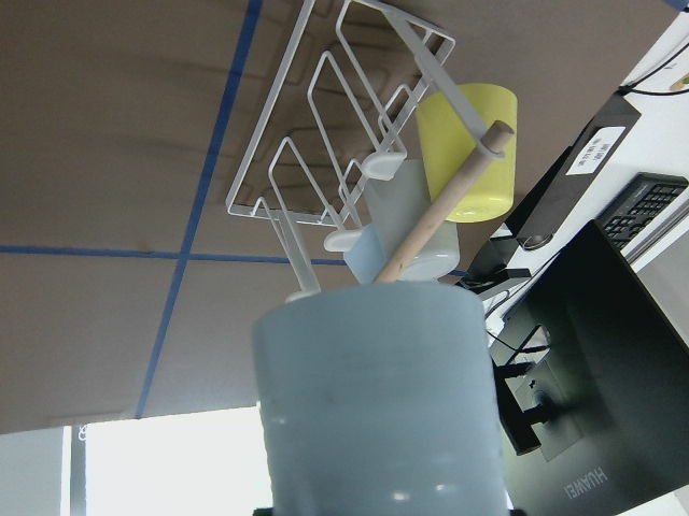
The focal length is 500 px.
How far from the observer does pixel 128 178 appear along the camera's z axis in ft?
1.44

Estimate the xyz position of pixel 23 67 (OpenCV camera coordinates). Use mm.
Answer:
(-222, -130, 341)

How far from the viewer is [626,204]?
0.90 metres

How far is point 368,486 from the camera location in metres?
0.11

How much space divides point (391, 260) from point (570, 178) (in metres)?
0.46

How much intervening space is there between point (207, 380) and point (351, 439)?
69.9 cm

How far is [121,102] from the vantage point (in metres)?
0.38

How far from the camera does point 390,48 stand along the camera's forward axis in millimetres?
413

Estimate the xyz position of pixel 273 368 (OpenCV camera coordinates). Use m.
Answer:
(-0.019, 0.029, 0.130)

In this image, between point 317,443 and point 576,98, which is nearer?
point 317,443

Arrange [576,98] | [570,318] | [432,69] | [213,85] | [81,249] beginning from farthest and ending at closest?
[570,318] > [576,98] > [81,249] > [213,85] > [432,69]

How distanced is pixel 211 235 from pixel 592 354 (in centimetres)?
52.2

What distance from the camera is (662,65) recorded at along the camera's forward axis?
2.207 feet

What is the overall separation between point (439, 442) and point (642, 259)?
1.21 m

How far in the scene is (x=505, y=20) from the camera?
1.406 ft

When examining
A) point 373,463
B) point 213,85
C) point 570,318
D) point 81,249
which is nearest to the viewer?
point 373,463

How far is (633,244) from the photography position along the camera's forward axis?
1.06 m

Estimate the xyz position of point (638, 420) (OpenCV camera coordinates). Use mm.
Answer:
(361, 203, 611)

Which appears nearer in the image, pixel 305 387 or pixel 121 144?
pixel 305 387

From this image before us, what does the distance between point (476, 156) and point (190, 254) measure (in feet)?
1.15

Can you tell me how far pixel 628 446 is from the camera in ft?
2.07

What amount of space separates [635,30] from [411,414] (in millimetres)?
519

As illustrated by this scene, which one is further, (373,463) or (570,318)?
(570,318)
